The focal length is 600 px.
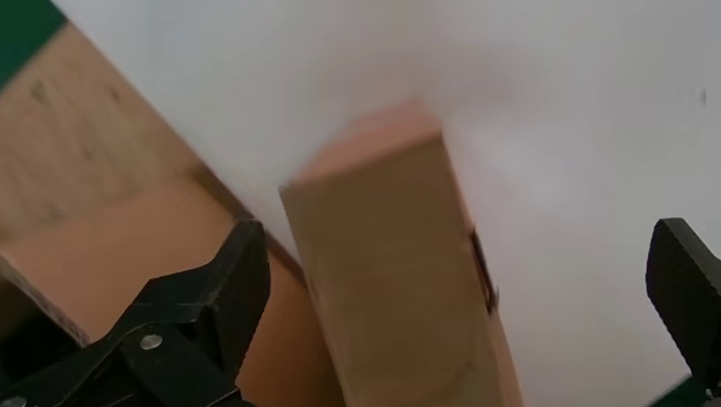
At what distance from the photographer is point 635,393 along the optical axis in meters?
0.462

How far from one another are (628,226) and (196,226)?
0.304 meters

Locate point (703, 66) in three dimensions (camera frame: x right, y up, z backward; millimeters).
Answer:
(241, 96, -400)

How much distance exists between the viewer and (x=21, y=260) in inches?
9.47

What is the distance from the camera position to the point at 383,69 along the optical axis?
42.4 centimetres

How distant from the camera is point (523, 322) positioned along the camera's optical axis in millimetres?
454

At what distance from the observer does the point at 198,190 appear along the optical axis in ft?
1.387

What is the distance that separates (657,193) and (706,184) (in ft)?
0.122

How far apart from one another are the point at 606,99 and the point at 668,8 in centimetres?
7.3

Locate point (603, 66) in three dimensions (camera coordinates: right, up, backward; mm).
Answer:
(170, 96, -405)

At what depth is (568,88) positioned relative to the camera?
1.346 ft

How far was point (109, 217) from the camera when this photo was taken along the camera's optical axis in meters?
0.313

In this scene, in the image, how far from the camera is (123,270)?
0.943 ft

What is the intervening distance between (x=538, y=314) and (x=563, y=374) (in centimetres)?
5.8

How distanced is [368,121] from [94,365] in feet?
1.128

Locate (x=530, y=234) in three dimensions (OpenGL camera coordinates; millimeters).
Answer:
(126, -23, -436)

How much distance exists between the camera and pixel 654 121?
41.0cm
